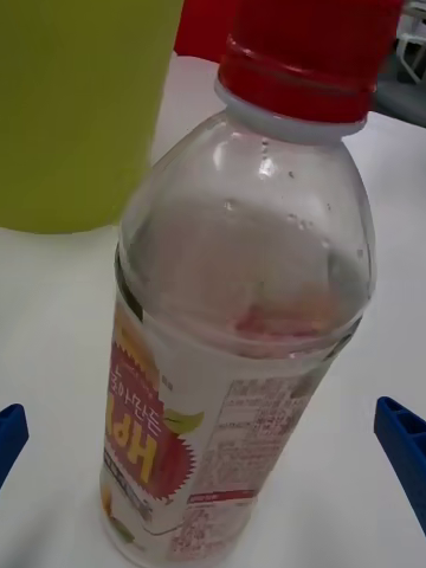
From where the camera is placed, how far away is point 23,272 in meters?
0.312

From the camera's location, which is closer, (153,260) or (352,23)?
(352,23)

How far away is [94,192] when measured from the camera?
13.31 inches

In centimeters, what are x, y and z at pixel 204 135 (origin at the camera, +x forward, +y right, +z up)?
(10.0, -0.2, 3.2)

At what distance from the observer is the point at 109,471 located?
0.566ft

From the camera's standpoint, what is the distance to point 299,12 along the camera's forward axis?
76 mm

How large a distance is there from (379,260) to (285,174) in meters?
0.338

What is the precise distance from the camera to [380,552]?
215 mm

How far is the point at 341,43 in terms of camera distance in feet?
0.259

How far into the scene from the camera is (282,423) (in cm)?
12.9

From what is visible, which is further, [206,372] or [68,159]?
[68,159]

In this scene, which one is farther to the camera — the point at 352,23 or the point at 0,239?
the point at 0,239

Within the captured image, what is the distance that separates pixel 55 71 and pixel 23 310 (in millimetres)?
143

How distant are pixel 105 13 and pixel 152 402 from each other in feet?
0.741

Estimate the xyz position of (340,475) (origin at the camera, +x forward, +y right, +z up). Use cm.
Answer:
(24.2, 6.6, -9.9)

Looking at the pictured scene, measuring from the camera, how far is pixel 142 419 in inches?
5.20

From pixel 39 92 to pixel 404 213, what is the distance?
0.370 meters

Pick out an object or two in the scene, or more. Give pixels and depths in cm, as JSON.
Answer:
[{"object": "bottle", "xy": [240, 292], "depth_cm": 9.8}]
